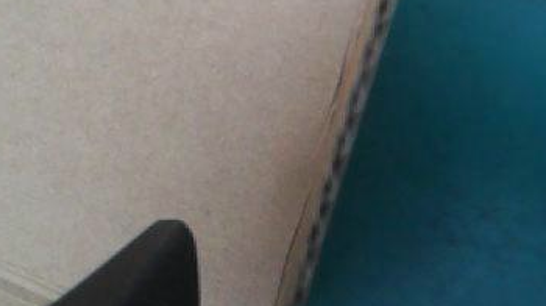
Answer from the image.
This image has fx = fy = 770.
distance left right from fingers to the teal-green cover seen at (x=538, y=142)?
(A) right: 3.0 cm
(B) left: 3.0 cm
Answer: A
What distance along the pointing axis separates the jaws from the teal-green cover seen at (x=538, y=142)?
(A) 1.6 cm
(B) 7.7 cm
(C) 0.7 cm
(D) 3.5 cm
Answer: D
